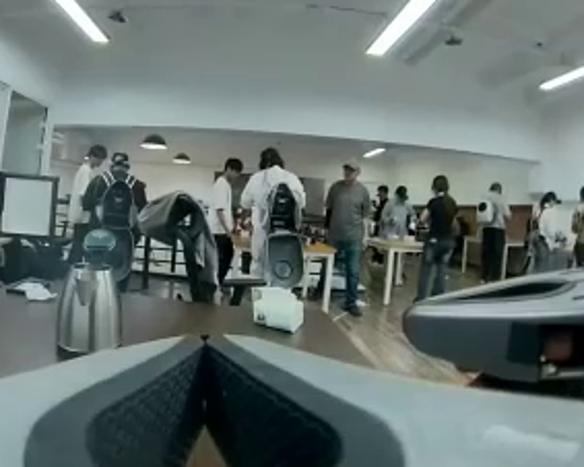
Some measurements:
Q1. Locate the steel kettle with one point. It may not be in the frame, in which case answer absent.
A1. column 89, row 306

